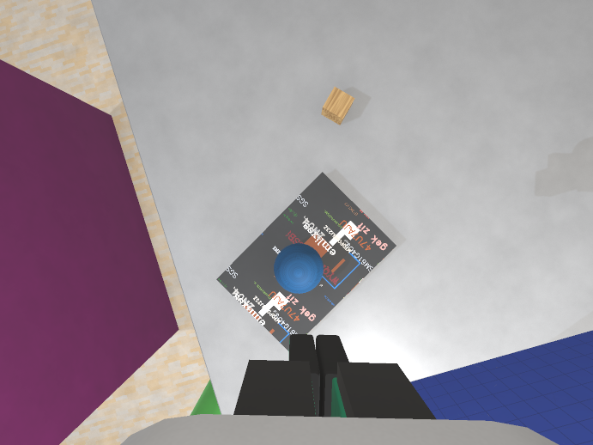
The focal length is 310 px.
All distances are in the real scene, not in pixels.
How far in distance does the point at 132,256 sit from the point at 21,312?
384 millimetres

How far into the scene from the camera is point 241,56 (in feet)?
1.288

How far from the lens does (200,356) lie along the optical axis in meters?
1.062

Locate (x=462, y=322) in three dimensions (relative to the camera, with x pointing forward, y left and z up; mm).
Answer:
(400, -213, -128)

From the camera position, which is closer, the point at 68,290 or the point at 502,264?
the point at 502,264

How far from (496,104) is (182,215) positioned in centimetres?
42.5

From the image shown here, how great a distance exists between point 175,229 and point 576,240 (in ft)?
1.684

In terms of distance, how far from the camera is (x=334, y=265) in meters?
0.380

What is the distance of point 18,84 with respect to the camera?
68.0 cm

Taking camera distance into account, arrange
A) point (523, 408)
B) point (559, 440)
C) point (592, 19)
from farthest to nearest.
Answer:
point (523, 408), point (559, 440), point (592, 19)

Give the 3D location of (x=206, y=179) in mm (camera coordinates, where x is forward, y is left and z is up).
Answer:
(399, 118, 56)

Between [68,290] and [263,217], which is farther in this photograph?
[68,290]

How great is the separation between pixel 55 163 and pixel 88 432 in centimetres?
95.9

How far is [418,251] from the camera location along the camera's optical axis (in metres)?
0.398

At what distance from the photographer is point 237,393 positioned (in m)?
0.408

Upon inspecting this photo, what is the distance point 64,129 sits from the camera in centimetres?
78.7

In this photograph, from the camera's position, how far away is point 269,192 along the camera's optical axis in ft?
1.306
